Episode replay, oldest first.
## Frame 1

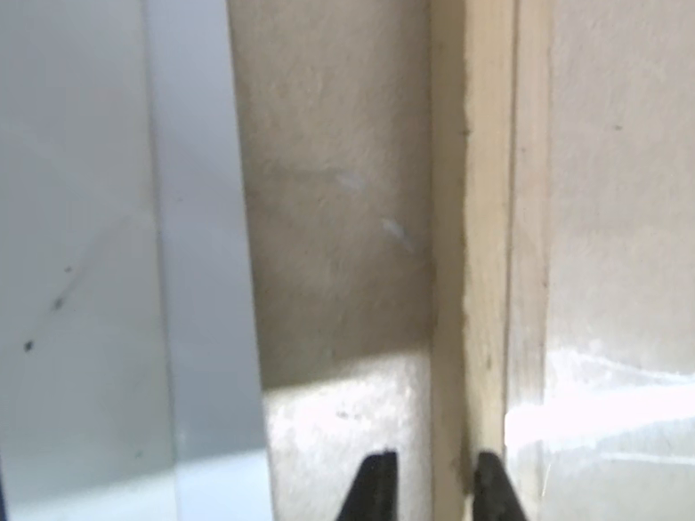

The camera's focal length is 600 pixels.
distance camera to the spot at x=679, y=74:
10.5cm.
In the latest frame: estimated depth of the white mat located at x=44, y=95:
9.2cm.
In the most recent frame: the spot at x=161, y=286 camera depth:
10.5cm.
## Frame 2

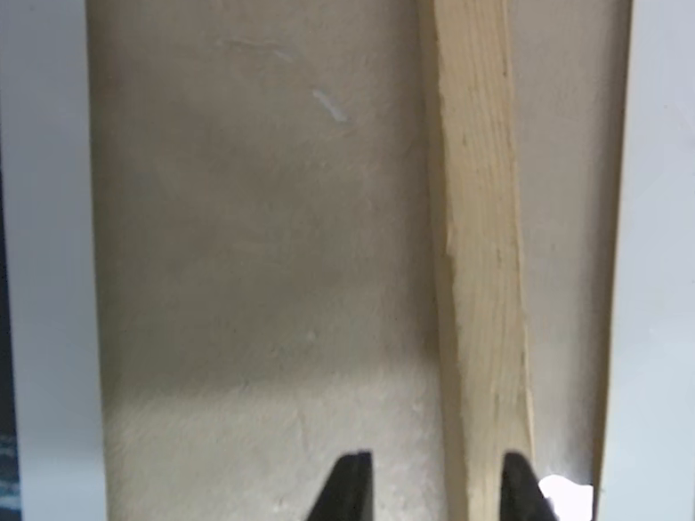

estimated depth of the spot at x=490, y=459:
13.6cm.
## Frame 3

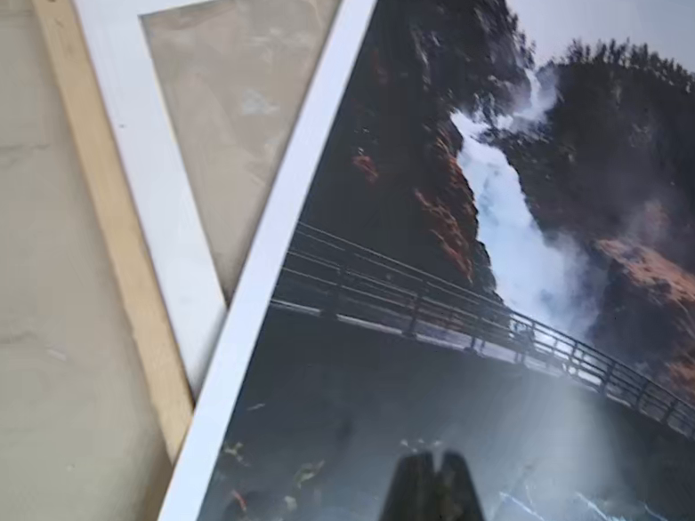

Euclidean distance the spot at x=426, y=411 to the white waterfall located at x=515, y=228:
10.3cm.
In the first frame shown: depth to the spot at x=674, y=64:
10.4cm.
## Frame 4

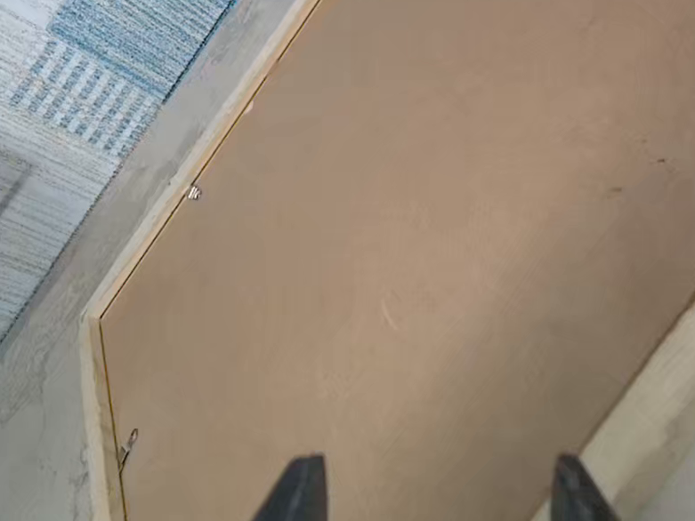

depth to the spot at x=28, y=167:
58.4cm.
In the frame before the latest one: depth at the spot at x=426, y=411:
33.7cm.
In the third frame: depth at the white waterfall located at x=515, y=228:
32.4cm.
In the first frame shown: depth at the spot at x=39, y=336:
10.4cm.
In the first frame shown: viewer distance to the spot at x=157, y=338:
10.8cm.
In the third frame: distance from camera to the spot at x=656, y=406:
31.3cm.
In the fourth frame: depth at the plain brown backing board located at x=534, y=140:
22.4cm.
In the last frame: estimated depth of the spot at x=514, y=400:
20.4cm.
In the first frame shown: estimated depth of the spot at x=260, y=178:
10.4cm.
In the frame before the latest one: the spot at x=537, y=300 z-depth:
32.5cm.
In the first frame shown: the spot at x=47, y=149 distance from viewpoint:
9.5cm.
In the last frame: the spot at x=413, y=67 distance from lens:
29.1cm.
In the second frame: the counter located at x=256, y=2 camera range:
12.7cm.
